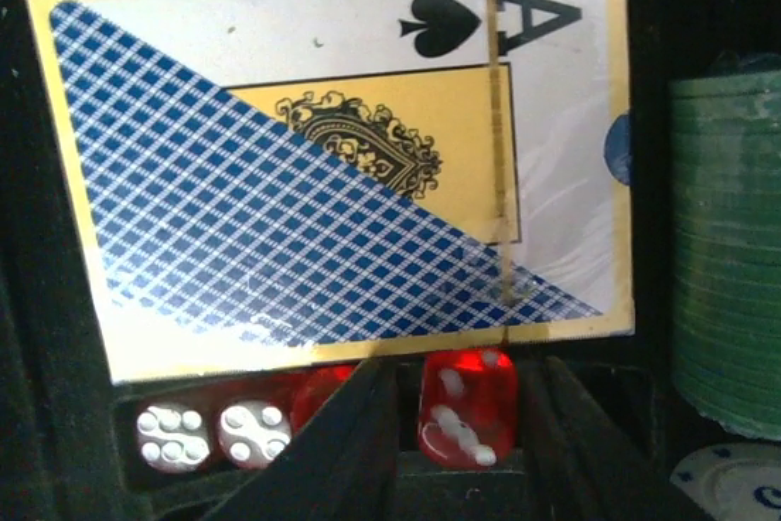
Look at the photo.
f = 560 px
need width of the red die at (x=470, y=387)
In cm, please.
I'd estimate 1.6 cm.
